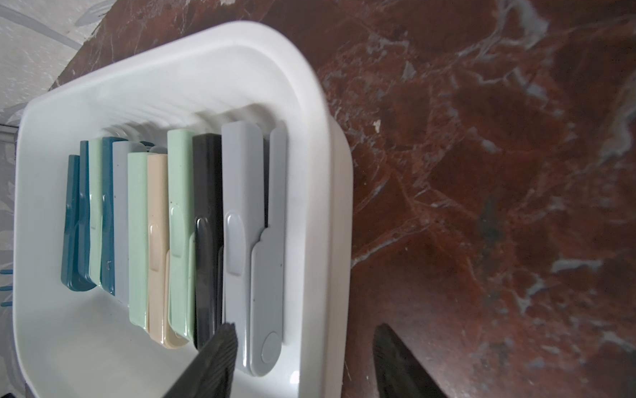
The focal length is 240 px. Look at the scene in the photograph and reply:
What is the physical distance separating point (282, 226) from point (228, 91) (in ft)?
0.27

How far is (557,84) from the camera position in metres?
0.11

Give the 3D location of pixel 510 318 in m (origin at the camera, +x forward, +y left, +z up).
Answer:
(0.114, -0.085, -0.049)

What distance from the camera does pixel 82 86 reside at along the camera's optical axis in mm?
153

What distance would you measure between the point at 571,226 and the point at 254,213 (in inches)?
5.63

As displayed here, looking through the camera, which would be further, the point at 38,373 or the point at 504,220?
the point at 38,373

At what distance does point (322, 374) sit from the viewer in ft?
0.25

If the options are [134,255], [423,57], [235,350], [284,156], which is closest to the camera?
[235,350]

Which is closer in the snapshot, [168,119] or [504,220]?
[504,220]

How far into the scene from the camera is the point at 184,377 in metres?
0.07

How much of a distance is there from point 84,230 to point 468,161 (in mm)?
338

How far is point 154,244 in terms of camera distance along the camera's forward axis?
0.18 metres

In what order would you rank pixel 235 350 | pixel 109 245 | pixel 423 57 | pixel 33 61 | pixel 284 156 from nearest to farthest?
pixel 235 350, pixel 423 57, pixel 284 156, pixel 109 245, pixel 33 61

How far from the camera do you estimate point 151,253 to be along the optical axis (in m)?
0.18

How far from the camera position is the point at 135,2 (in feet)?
0.83

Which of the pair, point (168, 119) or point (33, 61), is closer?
point (168, 119)

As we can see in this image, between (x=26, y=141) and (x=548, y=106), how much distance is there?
16.10 inches

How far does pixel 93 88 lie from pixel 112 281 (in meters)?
0.16

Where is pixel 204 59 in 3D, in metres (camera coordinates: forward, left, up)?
(0.103, 0.050, 0.057)

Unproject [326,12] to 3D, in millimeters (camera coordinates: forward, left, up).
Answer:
(152, -4, 109)

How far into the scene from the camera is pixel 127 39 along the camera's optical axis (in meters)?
0.26

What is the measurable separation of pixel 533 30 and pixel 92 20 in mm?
494

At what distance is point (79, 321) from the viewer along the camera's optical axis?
0.863ft
